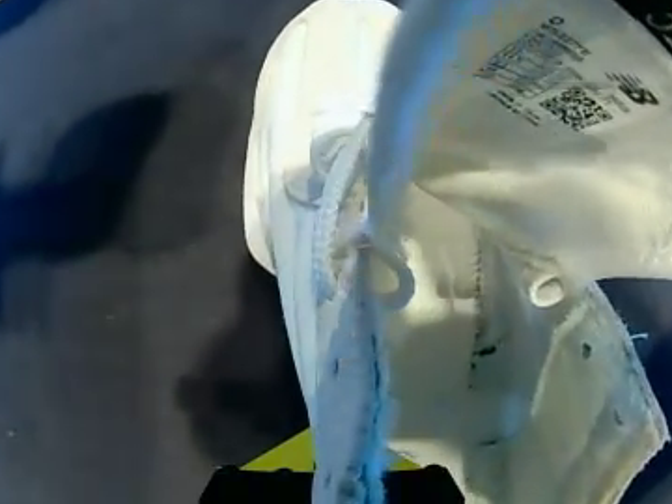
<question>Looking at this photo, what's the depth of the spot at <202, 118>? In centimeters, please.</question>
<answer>19.3</answer>
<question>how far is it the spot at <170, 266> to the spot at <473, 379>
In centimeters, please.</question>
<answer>15.2</answer>
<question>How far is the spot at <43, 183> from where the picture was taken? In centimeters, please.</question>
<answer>19.6</answer>
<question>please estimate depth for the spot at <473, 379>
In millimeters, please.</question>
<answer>154</answer>
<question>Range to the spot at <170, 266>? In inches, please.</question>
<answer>7.3</answer>
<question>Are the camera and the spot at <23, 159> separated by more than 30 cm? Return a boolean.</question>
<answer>false</answer>
